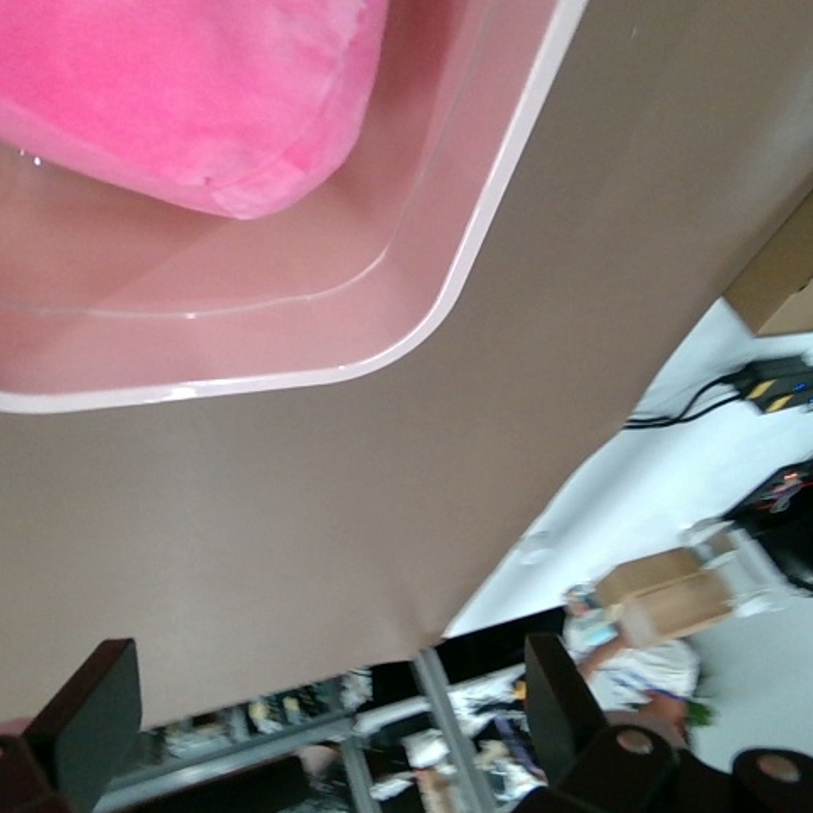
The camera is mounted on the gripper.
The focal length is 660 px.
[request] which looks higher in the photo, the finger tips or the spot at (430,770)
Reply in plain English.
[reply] The finger tips are higher in the photo.
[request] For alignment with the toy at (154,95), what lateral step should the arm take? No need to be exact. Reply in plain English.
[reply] About 0.08 m left, I think.
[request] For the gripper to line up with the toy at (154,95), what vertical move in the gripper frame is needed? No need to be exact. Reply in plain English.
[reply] Go 0.18 m up.
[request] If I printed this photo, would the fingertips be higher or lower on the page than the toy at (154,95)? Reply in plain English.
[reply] The fingertips are lower in the photo.
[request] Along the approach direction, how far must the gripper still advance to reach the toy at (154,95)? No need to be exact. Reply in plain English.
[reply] Roughly 0.13 m ahead of the tips.
